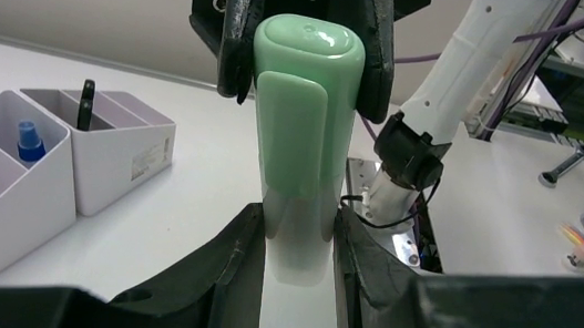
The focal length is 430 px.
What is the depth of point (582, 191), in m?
0.838
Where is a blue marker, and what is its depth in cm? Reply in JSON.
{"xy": [30, 146], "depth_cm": 41.8}
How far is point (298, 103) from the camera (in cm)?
9.1
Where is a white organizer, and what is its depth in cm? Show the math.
Position in the image: (16, 204)
Endpoints: (17, 93), (17, 259)
Apparent span = 259 - 93 = 166 px
Actual span: about 16.9 cm
Distance from the camera = focal length * actual span / apparent span = 430 * 16.9 / 166 = 43.8 cm
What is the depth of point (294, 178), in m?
0.110
